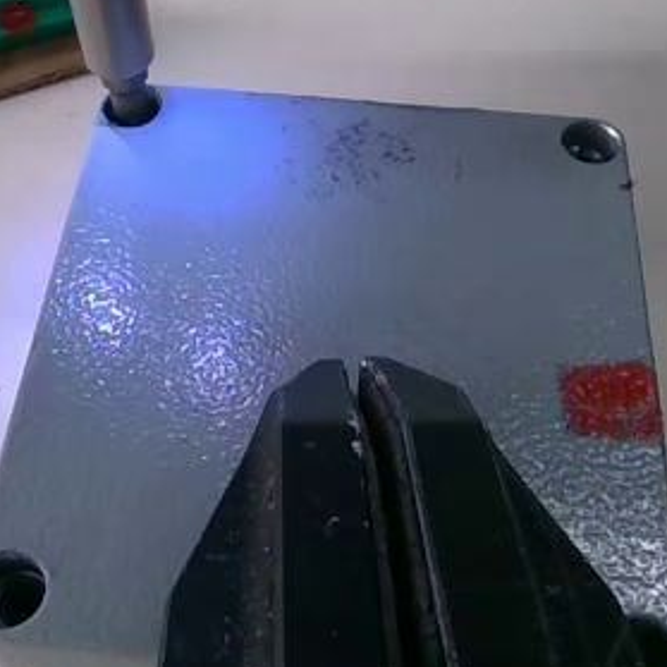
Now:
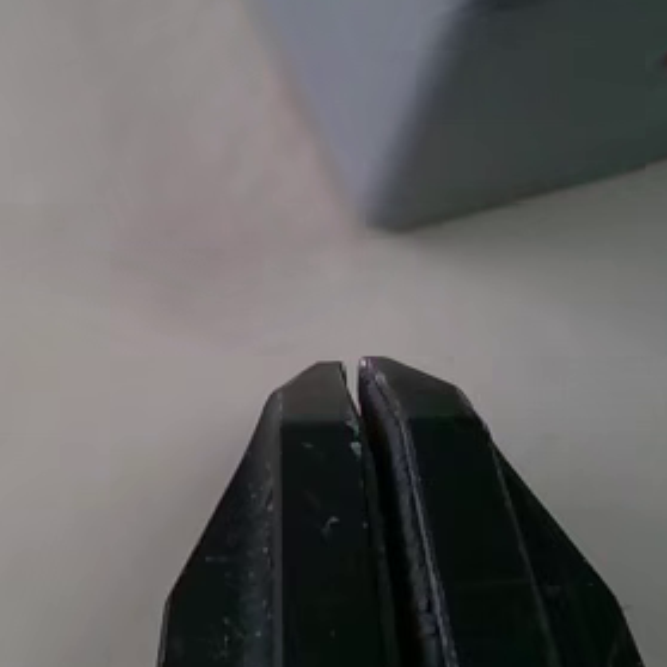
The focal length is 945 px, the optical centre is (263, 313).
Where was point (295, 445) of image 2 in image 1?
on the gripper
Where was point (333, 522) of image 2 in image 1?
on the gripper
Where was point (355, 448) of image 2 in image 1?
on the gripper
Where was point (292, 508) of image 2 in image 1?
on the gripper
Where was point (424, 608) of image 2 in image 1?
on the gripper
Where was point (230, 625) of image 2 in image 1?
on the gripper
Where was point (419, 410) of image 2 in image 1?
on the gripper
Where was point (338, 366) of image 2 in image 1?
on the gripper
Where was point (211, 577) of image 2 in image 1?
on the gripper
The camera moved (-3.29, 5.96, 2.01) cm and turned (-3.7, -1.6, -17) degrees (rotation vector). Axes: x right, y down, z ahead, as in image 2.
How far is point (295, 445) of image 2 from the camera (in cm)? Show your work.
In image 1: it moves with the camera, so can't triangulate
Depth: about 7.3 cm
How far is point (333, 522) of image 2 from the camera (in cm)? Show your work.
In image 1: it moves with the camera, so can't triangulate
Depth: about 6.7 cm
